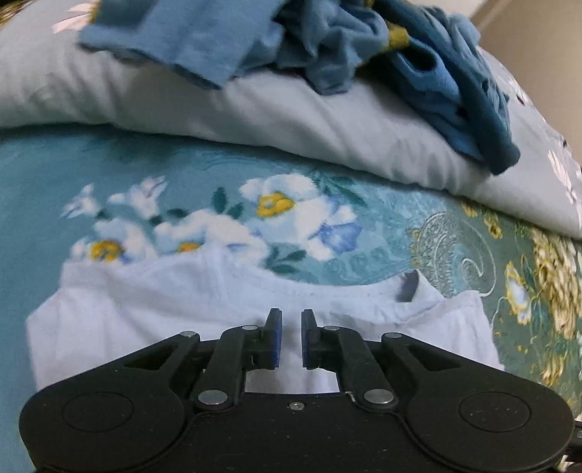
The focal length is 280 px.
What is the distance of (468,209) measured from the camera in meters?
0.308

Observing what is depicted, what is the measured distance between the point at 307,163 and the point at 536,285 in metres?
0.394

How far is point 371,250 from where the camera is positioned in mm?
236

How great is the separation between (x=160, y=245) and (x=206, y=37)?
0.466 feet

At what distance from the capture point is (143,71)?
6.71 inches

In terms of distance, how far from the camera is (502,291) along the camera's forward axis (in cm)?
27.4

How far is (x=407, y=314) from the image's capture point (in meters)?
0.187

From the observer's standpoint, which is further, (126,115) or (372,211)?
(372,211)

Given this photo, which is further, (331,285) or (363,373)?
(331,285)

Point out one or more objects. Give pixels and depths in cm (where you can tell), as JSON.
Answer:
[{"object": "teal floral blanket", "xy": [46, 190]}, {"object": "pale blue garment", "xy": [178, 316], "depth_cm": 15.4}, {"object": "grey folded quilt", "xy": [255, 113], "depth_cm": 20.7}]

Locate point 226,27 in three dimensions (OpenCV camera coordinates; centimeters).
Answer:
(-4.0, -12.9, 13.7)

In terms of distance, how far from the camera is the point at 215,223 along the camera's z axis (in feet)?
0.676

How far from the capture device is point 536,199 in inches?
13.05

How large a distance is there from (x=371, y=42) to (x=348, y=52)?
0.086ft

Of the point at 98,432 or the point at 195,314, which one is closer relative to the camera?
the point at 98,432

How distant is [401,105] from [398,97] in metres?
0.014

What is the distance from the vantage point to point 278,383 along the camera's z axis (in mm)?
151

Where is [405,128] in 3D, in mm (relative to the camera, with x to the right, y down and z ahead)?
(114, -109, 253)
